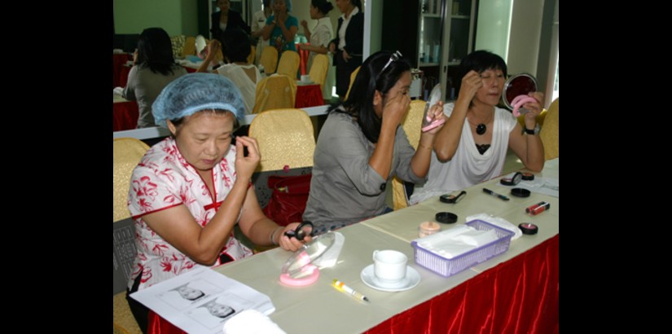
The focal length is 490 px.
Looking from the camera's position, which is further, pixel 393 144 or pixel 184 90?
pixel 393 144

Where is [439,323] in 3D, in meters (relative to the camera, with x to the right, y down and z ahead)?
(0.24, 0.37, 1.16)

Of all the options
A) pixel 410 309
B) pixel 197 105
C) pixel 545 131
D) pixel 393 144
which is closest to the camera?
pixel 410 309

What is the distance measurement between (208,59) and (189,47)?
0.18 meters

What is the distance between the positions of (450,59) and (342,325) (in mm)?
5208

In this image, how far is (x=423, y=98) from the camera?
219 inches

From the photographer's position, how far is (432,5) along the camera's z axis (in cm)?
527

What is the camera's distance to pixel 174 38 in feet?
9.63

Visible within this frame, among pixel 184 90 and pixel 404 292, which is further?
pixel 184 90

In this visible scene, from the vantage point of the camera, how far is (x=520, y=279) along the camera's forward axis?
4.58 feet

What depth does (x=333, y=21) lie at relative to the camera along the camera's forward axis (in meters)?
4.17

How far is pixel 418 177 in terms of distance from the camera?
2061 mm

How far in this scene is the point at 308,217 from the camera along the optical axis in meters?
1.96

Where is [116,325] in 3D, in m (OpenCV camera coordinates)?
(-0.66, 0.47, 1.48)

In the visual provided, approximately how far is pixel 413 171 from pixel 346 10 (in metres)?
2.53

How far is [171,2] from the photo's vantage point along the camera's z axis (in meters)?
2.88

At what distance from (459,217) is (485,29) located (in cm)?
489

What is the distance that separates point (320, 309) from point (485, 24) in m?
5.59

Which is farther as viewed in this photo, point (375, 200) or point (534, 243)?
point (375, 200)

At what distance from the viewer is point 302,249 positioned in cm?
127

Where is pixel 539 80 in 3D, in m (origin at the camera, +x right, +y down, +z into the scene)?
(2.41, -1.03, 5.84)

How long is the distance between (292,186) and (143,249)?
777mm

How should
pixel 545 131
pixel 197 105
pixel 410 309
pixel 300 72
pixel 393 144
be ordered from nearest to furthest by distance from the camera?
pixel 410 309, pixel 197 105, pixel 393 144, pixel 545 131, pixel 300 72
